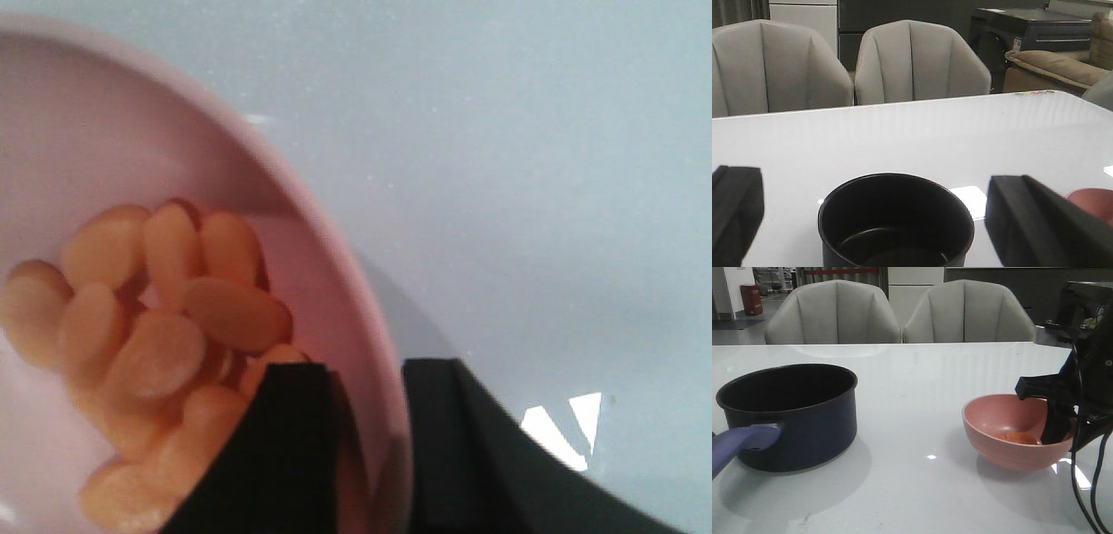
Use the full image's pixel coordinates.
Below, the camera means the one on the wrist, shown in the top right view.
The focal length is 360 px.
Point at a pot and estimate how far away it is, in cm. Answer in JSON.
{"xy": [896, 230], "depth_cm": 49.1}
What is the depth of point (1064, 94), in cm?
108.5
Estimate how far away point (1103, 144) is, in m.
0.783
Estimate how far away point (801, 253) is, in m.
0.458
